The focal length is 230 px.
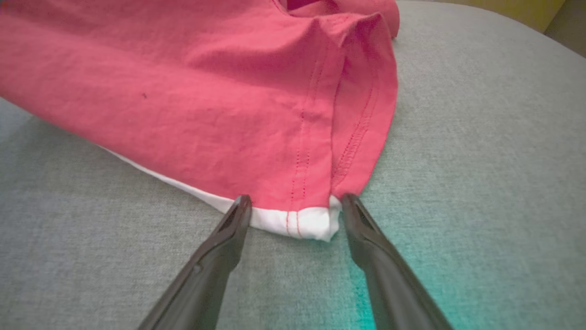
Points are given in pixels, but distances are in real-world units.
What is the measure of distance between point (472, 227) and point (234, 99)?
0.139m

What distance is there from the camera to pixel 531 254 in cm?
9.9

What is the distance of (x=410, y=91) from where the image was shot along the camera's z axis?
0.523 feet

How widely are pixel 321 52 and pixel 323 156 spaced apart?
63 millimetres

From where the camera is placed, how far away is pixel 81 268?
0.320 ft

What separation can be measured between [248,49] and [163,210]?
0.335 feet

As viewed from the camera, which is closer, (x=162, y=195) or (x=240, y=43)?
(x=162, y=195)

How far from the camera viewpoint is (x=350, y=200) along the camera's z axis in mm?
101

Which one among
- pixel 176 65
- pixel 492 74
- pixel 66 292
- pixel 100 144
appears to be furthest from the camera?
pixel 492 74

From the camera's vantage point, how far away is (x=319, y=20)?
0.125 m

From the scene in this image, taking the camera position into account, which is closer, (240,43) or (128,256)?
(128,256)

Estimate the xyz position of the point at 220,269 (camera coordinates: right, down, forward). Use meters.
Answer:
(-0.024, 0.029, 0.075)

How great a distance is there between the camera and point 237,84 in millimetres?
138

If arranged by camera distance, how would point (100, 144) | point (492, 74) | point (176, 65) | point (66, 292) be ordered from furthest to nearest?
point (492, 74) → point (176, 65) → point (100, 144) → point (66, 292)

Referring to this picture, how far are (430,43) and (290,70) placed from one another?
0.549 feet

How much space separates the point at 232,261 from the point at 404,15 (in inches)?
12.78

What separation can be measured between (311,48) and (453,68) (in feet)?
0.437

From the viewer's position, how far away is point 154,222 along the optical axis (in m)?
0.107

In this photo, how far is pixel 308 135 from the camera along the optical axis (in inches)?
4.82

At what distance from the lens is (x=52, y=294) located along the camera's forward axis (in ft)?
0.304

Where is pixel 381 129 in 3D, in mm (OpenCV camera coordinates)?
(50, -30, 127)

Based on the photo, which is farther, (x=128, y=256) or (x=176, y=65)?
(x=176, y=65)

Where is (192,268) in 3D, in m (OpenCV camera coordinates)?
(-0.032, 0.027, 0.072)
